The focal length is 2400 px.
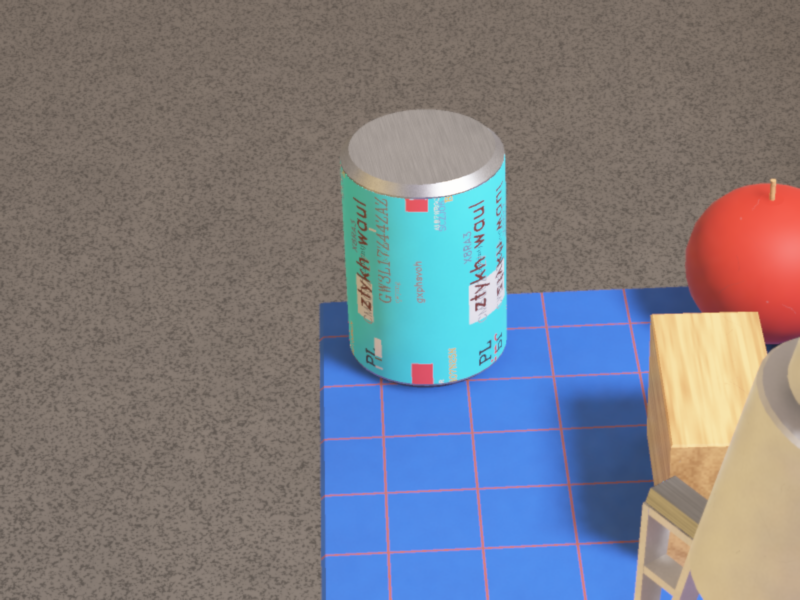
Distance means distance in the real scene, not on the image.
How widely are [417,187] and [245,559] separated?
1391mm

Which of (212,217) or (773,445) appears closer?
(773,445)

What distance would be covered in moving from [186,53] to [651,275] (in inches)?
32.18

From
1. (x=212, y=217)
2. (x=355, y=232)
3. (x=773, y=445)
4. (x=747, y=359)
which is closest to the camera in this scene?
(x=773, y=445)

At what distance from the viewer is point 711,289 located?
1100mm

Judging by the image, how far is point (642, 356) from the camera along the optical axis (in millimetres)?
1124

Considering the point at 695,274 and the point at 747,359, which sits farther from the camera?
the point at 695,274

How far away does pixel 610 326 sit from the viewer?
45.09 inches

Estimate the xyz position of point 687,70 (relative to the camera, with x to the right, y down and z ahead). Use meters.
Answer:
(0.382, -0.305, 3.188)

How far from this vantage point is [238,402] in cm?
261.1

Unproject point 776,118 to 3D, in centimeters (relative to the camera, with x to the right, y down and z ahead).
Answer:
(48.2, -23.3, 307.6)

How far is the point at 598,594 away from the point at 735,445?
388 millimetres

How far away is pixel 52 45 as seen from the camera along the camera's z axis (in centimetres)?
330.4

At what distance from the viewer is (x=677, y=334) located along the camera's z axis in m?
1.024

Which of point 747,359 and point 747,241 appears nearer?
point 747,359

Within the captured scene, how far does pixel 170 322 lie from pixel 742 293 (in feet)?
5.591

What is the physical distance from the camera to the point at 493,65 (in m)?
3.216

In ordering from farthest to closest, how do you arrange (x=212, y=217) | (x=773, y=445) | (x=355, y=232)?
(x=212, y=217) → (x=355, y=232) → (x=773, y=445)

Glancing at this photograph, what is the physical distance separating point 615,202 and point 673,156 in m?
0.132

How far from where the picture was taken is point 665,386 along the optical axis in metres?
0.994

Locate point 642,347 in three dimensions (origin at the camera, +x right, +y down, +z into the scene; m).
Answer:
(0.114, 0.022, 1.130)

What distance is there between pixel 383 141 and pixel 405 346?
94mm

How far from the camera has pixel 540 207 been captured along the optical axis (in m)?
2.919
